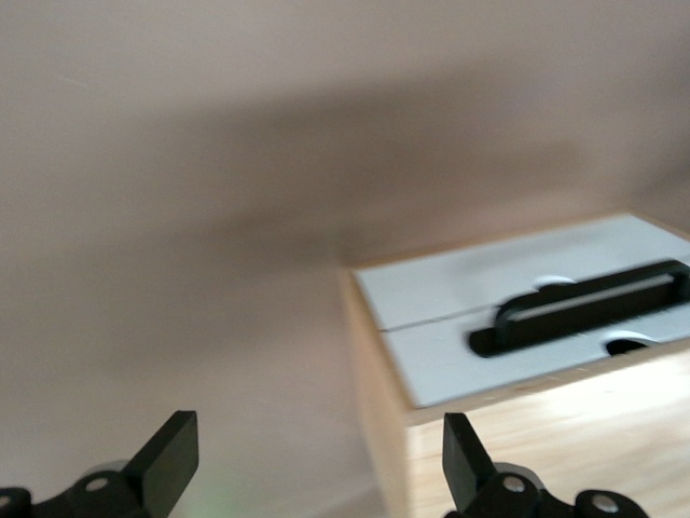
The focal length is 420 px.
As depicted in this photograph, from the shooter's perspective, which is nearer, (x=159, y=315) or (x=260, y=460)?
(x=159, y=315)

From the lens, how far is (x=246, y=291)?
16.64 inches

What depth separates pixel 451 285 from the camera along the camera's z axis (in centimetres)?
39.3

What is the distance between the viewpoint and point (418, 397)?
282 millimetres

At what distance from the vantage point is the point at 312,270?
1.410ft

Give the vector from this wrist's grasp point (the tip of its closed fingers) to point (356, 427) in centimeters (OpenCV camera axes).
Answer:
(2.1, 15.7, 39.2)

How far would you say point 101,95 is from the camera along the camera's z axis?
1.025 feet

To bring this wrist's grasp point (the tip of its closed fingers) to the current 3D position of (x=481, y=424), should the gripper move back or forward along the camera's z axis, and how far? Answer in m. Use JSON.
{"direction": "forward", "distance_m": 0.108}

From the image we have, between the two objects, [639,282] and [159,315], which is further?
[159,315]

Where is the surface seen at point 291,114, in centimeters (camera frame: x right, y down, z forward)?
(-4.8, -12.6, 35.3)

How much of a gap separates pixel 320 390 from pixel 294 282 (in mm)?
157

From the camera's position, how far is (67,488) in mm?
481

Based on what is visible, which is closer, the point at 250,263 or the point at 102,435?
the point at 250,263

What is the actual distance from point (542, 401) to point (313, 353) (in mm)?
265

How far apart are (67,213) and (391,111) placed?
29.0 cm

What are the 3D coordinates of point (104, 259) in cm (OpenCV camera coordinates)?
(-21.8, -0.4, 37.1)

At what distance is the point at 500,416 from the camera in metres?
0.273

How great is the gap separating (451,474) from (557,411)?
18.6cm

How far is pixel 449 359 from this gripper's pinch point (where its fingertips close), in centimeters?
17.0

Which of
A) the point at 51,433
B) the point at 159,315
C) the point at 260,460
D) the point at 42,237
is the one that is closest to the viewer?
the point at 42,237

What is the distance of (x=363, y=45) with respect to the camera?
0.341 m

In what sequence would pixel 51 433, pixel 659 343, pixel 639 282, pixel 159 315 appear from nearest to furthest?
pixel 659 343 → pixel 639 282 → pixel 159 315 → pixel 51 433

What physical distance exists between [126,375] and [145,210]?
185 millimetres

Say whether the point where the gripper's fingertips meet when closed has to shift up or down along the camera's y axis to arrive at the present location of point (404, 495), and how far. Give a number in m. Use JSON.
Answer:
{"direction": "down", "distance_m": 0.109}

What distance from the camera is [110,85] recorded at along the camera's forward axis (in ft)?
1.020

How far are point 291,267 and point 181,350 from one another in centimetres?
14.6

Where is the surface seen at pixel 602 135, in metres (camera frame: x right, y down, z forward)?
(0.266, -0.134, 0.434)
